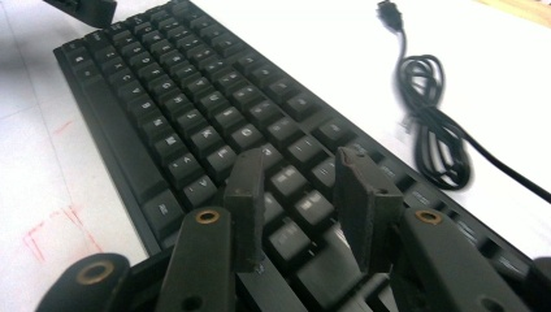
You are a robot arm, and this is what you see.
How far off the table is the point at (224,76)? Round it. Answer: Its height is 1 inch.
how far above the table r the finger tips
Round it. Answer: The tips are 2 inches up.
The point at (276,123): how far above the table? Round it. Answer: It's 1 inch up.
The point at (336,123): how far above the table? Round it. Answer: Its height is 1 inch.
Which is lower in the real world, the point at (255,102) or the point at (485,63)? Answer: It's the point at (485,63).
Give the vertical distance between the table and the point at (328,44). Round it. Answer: Its height is 0 inches.
